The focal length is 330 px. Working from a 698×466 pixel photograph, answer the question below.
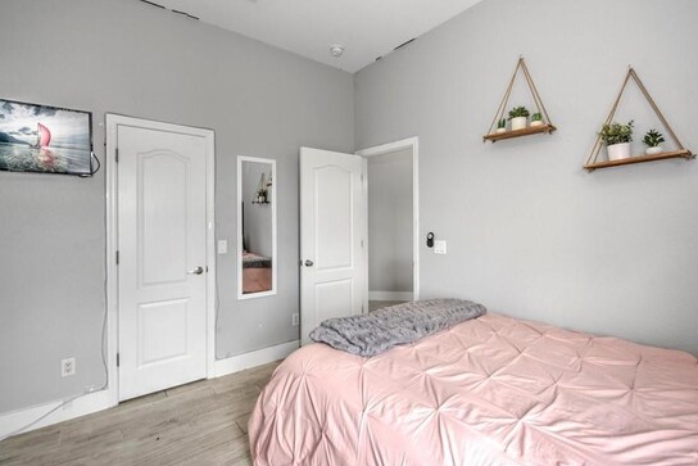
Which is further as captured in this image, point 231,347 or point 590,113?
point 231,347

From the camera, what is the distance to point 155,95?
257 cm

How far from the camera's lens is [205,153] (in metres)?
2.79

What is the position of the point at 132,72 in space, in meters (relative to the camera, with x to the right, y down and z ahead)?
(-1.63, -1.21, 2.47)

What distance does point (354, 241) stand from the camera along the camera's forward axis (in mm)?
3556

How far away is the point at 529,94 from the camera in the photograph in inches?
89.3

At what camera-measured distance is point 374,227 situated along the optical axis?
216 inches

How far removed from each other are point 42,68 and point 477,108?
3.05 meters

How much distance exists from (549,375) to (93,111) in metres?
3.15

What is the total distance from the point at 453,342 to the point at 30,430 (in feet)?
8.74

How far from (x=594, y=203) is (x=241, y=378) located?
9.50 feet

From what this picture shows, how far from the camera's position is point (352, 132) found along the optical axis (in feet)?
12.3

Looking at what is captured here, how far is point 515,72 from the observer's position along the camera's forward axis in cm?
233

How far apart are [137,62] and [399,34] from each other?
2160 millimetres

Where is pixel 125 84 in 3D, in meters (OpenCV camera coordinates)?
(-1.67, -1.11, 2.44)

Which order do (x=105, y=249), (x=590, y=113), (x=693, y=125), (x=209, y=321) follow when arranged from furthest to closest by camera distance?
(x=209, y=321) → (x=105, y=249) → (x=590, y=113) → (x=693, y=125)

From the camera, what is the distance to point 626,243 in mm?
1883

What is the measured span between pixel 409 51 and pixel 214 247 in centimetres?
251

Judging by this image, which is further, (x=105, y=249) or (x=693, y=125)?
(x=105, y=249)

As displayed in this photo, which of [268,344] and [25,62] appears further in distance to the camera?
[268,344]

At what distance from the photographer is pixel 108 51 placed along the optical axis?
2.38 m

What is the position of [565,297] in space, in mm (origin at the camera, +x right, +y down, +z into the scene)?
(1367, 402, 2129)

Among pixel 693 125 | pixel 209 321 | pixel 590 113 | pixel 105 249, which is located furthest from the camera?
pixel 209 321
